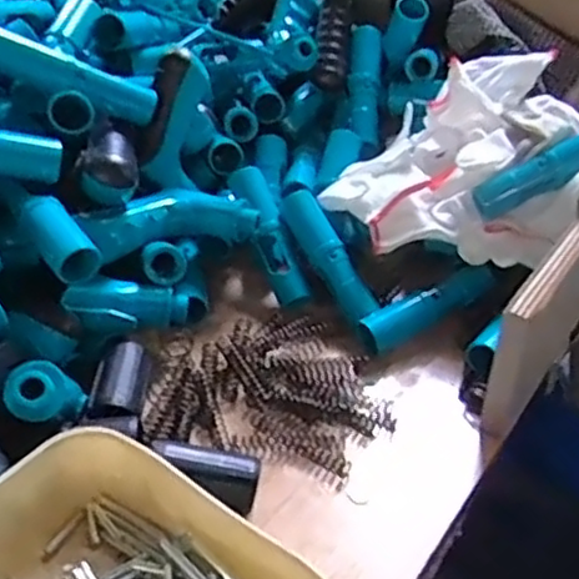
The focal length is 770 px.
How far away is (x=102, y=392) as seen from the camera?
20.43 inches

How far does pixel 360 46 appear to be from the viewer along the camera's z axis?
0.749 m

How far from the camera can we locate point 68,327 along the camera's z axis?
1.753 ft

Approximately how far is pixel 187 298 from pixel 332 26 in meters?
0.320

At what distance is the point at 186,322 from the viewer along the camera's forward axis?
0.604 metres

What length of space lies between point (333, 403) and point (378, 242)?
0.142m

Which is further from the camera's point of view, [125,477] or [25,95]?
[25,95]

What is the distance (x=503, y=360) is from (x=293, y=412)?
0.482 feet

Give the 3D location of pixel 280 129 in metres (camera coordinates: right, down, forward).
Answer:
(-0.007, -0.150, 0.725)

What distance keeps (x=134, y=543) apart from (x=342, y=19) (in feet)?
1.668

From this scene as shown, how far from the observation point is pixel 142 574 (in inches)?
17.12

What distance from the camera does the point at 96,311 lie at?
1.845 feet

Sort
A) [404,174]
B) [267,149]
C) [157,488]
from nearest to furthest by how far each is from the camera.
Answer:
[157,488] → [404,174] → [267,149]

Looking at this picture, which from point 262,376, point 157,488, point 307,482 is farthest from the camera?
point 262,376

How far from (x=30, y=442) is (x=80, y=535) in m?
0.067

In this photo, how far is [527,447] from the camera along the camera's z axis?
777 mm

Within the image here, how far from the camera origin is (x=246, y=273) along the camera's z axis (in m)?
0.658

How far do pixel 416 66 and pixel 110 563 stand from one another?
1.654 ft

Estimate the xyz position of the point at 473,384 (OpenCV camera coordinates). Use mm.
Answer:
(132, 69, 540)

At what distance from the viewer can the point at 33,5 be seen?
650 millimetres

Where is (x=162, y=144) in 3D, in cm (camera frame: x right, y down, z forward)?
(-9.9, -11.6, 63.4)

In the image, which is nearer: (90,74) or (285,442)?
(285,442)

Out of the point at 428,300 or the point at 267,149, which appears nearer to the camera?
the point at 428,300
